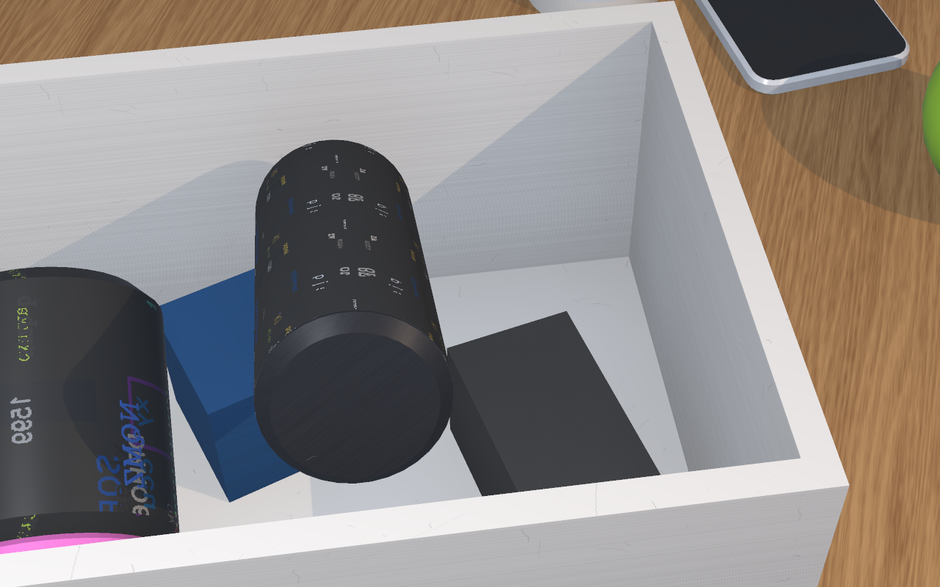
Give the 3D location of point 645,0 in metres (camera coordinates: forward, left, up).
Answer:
(0.686, -0.081, 0.136)

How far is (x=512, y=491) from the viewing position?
46.7cm

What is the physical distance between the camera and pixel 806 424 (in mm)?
388

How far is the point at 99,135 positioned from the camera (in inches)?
19.87

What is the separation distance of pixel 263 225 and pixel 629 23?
142 mm

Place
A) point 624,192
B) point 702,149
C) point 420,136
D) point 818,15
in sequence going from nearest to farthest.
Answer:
point 702,149 < point 420,136 < point 624,192 < point 818,15

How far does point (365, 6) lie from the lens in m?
0.70

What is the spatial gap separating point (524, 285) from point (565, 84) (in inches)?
3.72

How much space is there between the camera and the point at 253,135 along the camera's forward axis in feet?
1.69

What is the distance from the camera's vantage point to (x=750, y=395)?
1.391 feet

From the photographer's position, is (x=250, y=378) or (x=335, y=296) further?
(x=250, y=378)

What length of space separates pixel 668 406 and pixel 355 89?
0.16 m

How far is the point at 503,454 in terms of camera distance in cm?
46.9

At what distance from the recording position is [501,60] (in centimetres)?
50.3

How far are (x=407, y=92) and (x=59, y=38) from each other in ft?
0.82

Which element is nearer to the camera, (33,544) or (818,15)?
(33,544)

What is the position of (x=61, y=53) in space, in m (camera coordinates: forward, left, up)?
(0.679, 0.187, 0.110)
